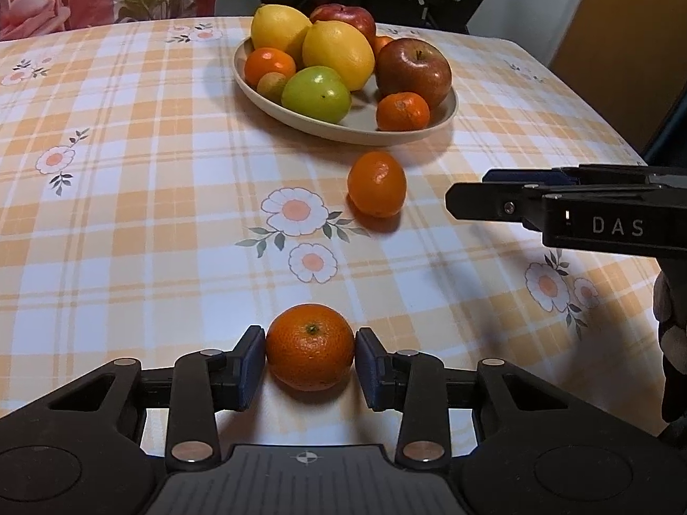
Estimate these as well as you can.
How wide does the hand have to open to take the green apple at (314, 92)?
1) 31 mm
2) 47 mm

2

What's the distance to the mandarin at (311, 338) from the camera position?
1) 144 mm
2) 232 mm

1

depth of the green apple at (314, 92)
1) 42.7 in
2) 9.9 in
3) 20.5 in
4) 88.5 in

2

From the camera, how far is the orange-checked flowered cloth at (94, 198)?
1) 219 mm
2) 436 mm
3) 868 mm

1

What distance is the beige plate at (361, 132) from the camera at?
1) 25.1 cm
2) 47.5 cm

1

